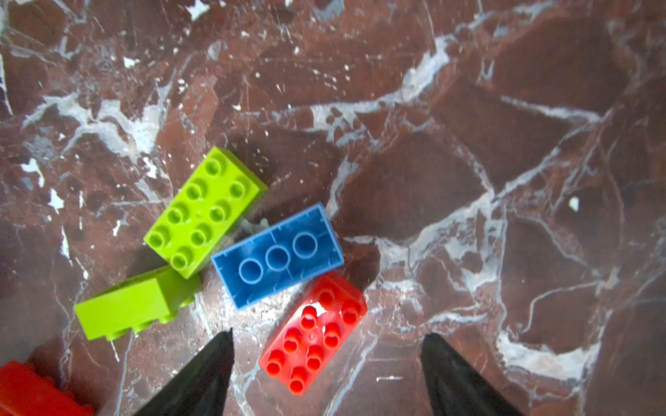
1. From which side should air be blown at the lime green brick near (220,191) to move it away from the photo's middle, right or left?
Right
2. If you index the photo as a matrix with rows counted from the top, does the lime green brick near (220,191) sit in an earlier row than the red lego near (308,340)?
Yes
3. The lime green brick near (220,191) sits toward which compass direction, east or west, if this photo was taken with the camera level and looking north?
West
